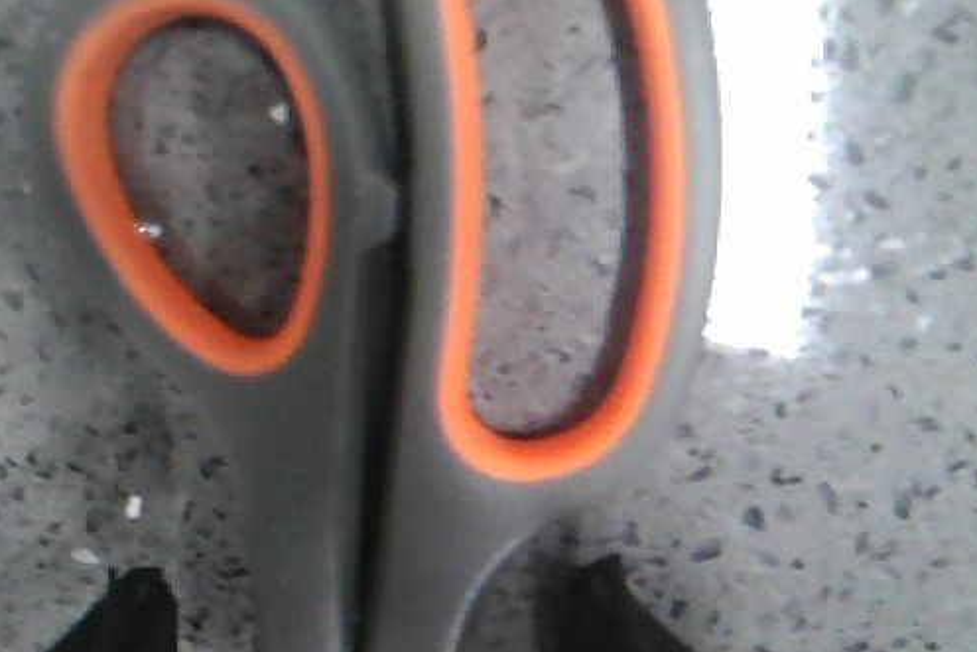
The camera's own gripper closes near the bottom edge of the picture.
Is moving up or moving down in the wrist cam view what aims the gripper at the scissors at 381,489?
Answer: Up, toward the scissors at 381,489.
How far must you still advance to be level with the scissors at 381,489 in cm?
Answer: Around 0.6 centimetres to go.
